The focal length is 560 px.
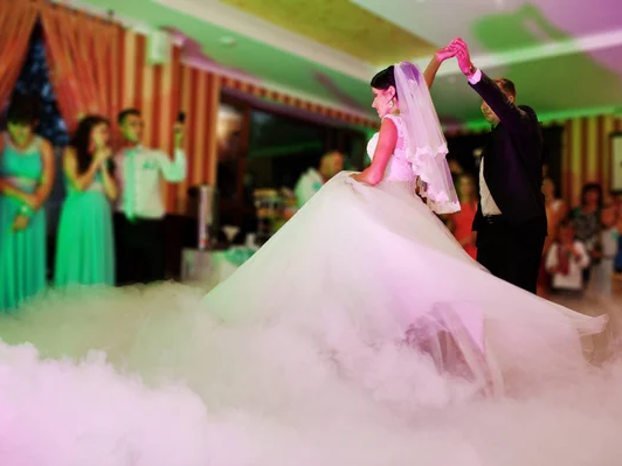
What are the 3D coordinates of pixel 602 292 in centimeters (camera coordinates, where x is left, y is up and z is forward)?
(-314, -64, 597)

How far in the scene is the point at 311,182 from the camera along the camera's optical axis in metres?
5.89

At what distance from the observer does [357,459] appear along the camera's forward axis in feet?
5.15

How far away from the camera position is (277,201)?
225 inches

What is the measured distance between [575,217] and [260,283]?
208 inches

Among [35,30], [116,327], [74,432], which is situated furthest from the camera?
[35,30]

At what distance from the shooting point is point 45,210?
4040 mm

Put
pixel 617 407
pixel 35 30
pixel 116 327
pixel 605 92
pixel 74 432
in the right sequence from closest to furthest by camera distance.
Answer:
1. pixel 74 432
2. pixel 617 407
3. pixel 116 327
4. pixel 35 30
5. pixel 605 92

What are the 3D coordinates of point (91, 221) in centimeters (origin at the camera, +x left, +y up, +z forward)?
(161, 9, 410)

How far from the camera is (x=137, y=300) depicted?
3.35 m

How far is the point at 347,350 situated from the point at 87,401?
3.10 feet

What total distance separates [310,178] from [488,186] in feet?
11.7

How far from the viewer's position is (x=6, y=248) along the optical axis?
3.77 meters

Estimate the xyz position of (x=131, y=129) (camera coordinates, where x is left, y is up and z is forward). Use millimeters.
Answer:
(1428, 828, 4442)

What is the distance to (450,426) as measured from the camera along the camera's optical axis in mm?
1774

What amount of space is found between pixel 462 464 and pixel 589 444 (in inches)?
18.0

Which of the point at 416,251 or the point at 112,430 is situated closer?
the point at 112,430

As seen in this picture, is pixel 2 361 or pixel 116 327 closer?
pixel 2 361

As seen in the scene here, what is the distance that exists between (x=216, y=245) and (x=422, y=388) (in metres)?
3.38

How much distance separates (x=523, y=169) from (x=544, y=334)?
71 centimetres

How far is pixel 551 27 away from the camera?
466 centimetres

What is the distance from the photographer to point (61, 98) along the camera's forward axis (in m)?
4.21

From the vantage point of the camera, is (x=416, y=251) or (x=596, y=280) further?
(x=596, y=280)
